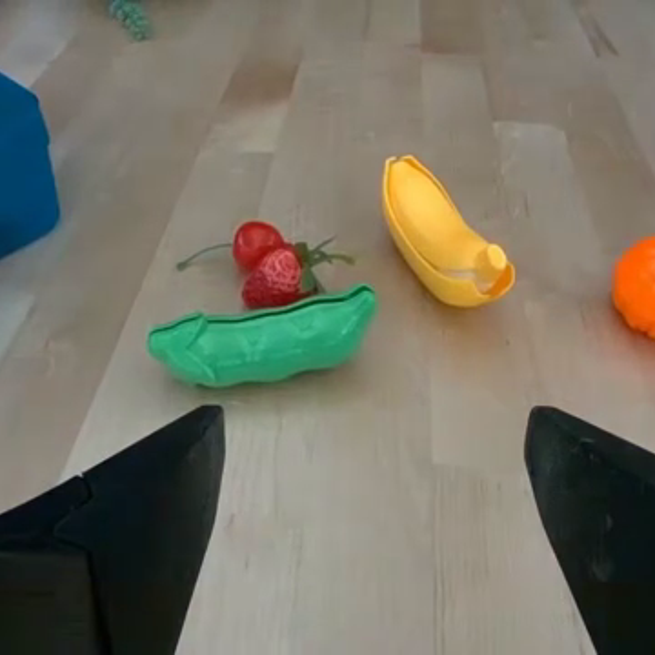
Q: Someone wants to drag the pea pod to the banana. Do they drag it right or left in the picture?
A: Right
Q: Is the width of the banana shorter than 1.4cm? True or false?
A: False
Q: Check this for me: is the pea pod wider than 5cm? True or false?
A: False
